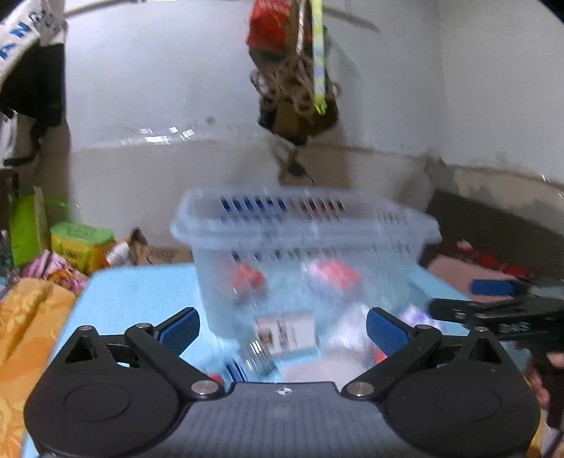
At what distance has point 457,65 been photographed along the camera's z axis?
91.4 cm

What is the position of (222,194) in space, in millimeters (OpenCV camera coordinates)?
(-81, -76, 349)

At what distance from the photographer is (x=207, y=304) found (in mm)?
240

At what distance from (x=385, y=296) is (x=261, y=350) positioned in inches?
6.34

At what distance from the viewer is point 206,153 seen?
93.7 centimetres

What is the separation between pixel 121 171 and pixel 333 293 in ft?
3.217

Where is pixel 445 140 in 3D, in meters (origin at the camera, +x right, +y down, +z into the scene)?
(0.889, -0.597, 1.134)

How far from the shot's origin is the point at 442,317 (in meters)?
0.186

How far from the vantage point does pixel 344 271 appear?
0.805 feet

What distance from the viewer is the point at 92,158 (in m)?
0.802

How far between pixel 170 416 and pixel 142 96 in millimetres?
1099

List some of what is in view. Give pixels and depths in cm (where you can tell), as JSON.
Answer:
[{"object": "orange cloth", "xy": [24, 331]}, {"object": "light blue table", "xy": [141, 292], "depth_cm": 30.6}, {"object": "clear plastic bin", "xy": [302, 239]}, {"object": "small white box", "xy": [285, 333], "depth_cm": 23.2}]

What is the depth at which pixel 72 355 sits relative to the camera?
0.064 m

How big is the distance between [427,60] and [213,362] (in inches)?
63.68

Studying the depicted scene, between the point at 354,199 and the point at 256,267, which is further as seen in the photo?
the point at 354,199

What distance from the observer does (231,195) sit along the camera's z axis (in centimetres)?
35.3

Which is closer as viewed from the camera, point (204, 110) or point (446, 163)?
point (204, 110)

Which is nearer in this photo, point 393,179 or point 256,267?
point 256,267
